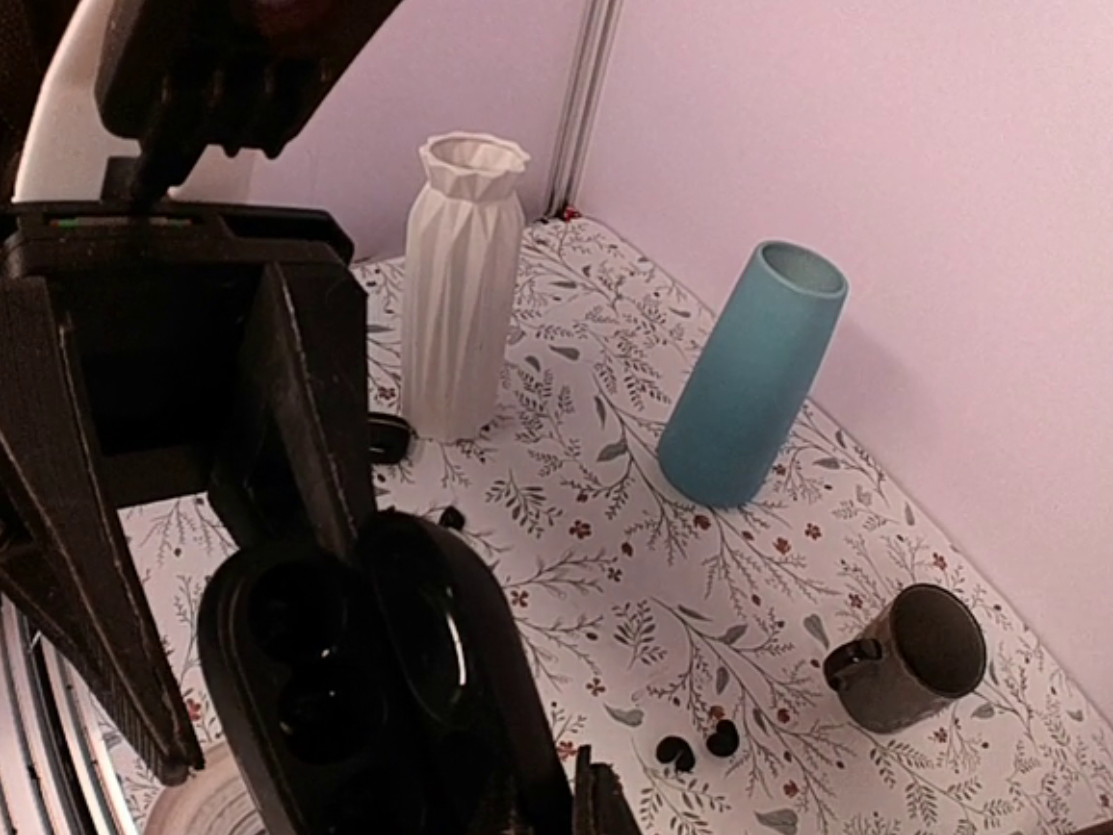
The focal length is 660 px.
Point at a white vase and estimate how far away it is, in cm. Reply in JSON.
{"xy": [463, 235], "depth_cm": 39.7}
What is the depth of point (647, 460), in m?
0.566
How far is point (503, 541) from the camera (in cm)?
48.7
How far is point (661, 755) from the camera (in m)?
0.393
